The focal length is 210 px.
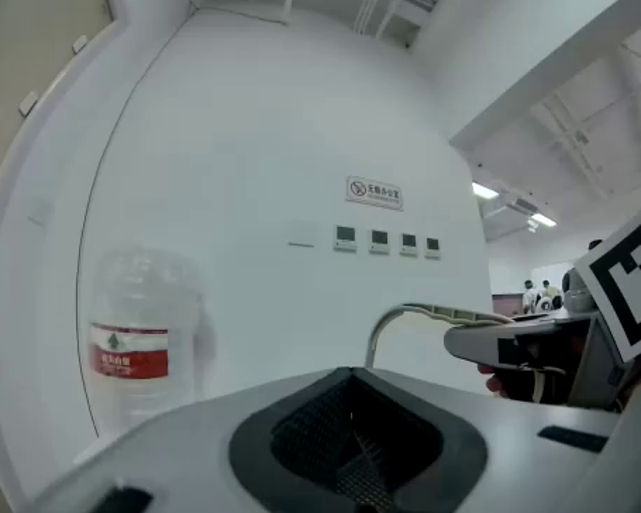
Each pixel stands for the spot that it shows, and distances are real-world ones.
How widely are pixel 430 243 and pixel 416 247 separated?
8.4cm

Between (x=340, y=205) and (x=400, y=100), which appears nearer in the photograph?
(x=340, y=205)

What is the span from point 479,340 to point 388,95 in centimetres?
137.9

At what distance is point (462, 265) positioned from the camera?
0.846 metres

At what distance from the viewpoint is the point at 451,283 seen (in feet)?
2.648

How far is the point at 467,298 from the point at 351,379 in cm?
96.9

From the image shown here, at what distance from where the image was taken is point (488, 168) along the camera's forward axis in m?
2.843

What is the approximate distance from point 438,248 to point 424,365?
49.3 cm

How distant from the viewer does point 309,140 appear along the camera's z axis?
82.1 cm

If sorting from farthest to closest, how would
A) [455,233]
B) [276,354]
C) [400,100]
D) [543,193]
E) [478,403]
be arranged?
[543,193], [400,100], [455,233], [276,354], [478,403]

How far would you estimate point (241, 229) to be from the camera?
0.678 m

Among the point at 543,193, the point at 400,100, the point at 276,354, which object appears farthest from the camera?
the point at 543,193

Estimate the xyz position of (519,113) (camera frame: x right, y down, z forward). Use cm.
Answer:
(106.0, -82.0, 75.0)

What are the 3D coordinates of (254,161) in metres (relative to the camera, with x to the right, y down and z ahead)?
(-0.247, -0.348, 0.745)

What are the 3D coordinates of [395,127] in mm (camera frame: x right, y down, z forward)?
(367, -672, 964)

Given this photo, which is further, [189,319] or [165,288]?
[189,319]

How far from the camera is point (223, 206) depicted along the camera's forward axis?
0.682 meters

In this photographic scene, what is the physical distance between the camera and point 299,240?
71.0cm

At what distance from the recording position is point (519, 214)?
301.4 centimetres

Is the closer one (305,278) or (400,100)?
(305,278)

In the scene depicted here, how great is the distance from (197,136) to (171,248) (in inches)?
17.67

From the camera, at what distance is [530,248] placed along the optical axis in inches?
148.65

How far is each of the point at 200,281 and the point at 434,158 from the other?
1.165 m
